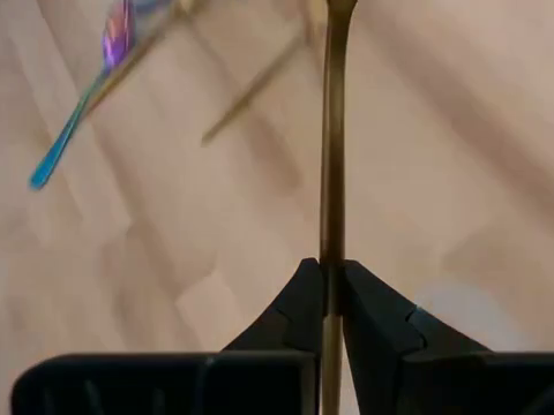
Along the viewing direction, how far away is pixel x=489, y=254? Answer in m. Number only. 0.238
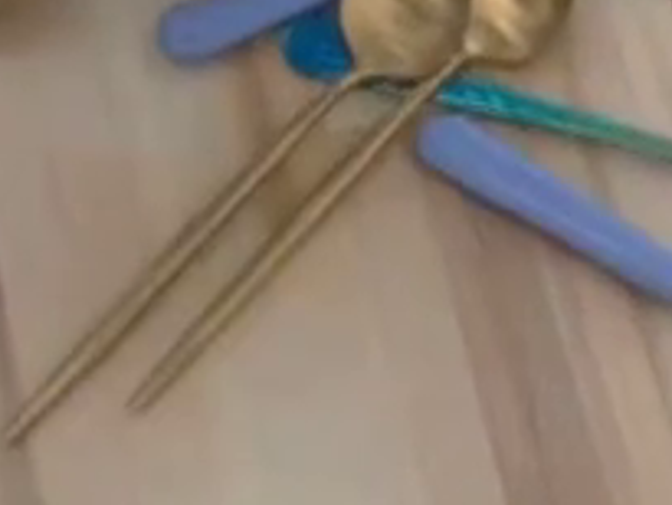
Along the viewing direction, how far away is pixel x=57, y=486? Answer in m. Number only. 0.285
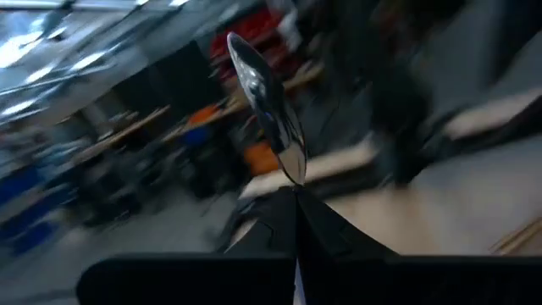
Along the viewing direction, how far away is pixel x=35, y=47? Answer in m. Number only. 3.970
